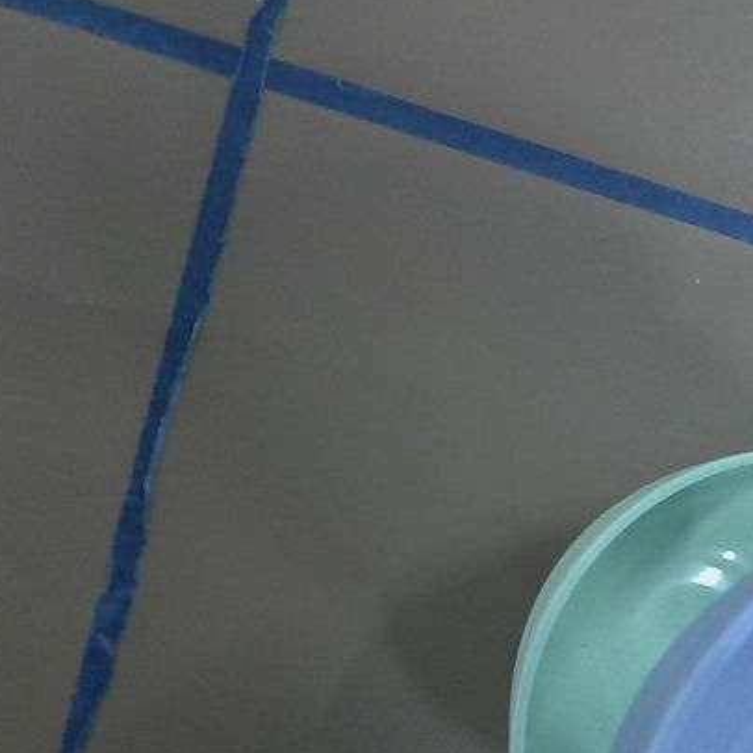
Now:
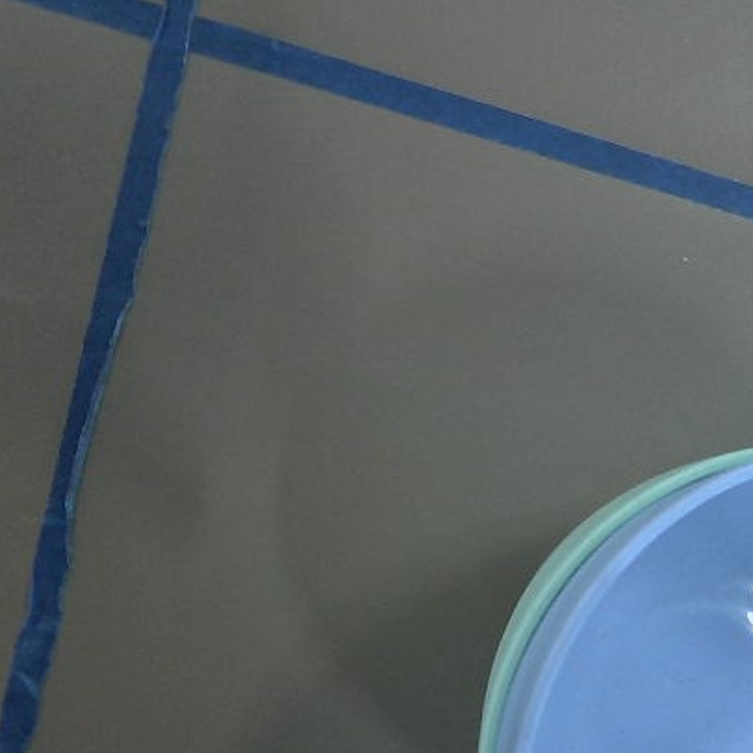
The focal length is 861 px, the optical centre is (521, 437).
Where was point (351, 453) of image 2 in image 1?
[396, 447]
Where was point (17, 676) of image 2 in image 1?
[96, 636]
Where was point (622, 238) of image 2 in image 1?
[641, 261]
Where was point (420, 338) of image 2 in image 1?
[459, 346]
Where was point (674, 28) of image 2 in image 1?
[692, 75]
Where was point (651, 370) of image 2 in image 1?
[665, 379]
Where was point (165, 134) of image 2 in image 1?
[241, 161]
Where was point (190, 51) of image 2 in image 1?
[265, 88]
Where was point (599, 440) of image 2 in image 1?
[617, 441]
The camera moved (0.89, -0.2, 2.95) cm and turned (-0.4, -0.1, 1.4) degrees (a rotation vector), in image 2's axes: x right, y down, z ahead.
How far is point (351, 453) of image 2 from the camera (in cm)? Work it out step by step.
Same point in image 1: (396, 447)
Lens distortion: small
With the camera's turn undone = (396, 447) rotated by (0.4, 0.1, -1.4) degrees = (398, 444)
Disparity in x = 398 - 351 = 47 px
Pixels from centre = 398 - 521 = -123 px
Depth = (focal length × move right - pixels from centre × move ahead) / disparity = (861 × 0.89 - (-123) × 2.95) / 47 = (766.29 - (-362.85)) / 47 = 1129.14 / 47 = 24.0 cm
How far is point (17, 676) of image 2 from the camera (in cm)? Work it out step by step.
Same point in image 1: (96, 636)
Lens distortion: small
With the camera's turn undone = (96, 636) rotated by (0.4, 0.1, -1.4) degrees = (103, 640)
Disparity in x = 103 - 17 = 86 px
Pixels from centre = 103 - 521 = -418 px
Depth = (focal length × move right - pixels from centre × move ahead) / disparity = (861 × 0.89 - (-418) × 2.95) / 86 = (766.29 - (-1233.1)) / 86 = 1999.39 / 86 = 23.2 cm
